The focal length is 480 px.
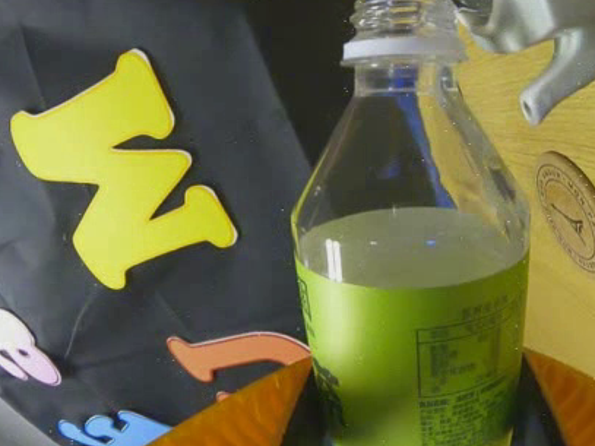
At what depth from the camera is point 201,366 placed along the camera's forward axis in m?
0.764

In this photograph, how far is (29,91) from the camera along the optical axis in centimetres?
59.7

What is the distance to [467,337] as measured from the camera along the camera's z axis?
9.4 centimetres

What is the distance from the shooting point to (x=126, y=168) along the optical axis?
0.623 m

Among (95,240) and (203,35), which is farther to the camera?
(95,240)

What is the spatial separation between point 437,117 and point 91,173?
63.2 cm

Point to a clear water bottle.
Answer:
(414,329)

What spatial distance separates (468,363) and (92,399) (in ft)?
3.199

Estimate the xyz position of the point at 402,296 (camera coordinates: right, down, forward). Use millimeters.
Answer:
(21, 17, 92)

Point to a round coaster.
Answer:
(578, 214)

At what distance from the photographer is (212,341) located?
738 millimetres

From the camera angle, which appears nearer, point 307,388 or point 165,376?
point 307,388

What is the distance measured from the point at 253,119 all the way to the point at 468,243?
52.5 cm

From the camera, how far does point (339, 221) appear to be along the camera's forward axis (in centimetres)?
9.8

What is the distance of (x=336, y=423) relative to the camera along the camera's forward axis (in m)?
0.118

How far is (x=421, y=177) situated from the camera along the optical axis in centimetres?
9.3

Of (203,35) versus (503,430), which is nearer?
(503,430)

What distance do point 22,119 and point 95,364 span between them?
0.501 meters

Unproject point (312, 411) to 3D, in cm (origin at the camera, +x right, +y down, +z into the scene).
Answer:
(0.1, 6.1, 12.5)
